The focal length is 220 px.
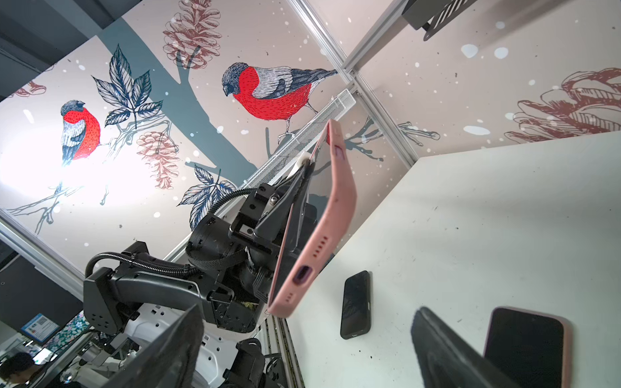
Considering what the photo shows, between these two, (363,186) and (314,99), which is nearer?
(314,99)

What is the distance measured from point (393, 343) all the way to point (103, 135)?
87.8 cm

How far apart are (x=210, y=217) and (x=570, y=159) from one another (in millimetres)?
630

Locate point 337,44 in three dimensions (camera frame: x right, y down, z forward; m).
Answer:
(0.092, -0.484, 0.763)

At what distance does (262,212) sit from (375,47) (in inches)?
25.28

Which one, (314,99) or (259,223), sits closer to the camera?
(259,223)

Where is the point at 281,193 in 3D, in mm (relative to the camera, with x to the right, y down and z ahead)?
(-30, -1, 236)

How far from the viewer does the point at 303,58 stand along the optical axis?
0.77m

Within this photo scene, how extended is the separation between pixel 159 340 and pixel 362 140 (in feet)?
2.77

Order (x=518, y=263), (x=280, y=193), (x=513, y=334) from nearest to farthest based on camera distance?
(x=280, y=193) → (x=513, y=334) → (x=518, y=263)

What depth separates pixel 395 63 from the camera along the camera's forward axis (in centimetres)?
66.1

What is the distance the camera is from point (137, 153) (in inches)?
25.98

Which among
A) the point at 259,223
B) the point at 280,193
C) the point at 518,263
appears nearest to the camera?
the point at 259,223

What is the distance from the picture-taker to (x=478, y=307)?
1.146ft

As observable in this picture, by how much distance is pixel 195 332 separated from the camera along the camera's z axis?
8.9cm

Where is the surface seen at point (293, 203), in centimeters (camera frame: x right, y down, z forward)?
(-1.5, 0.7, 19.9)

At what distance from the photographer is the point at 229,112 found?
0.72 m

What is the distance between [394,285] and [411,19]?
47.9cm

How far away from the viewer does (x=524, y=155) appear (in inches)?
19.50

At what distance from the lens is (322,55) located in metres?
0.79

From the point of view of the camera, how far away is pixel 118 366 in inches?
38.02

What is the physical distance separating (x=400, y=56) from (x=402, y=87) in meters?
0.09

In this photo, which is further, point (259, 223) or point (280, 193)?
point (280, 193)
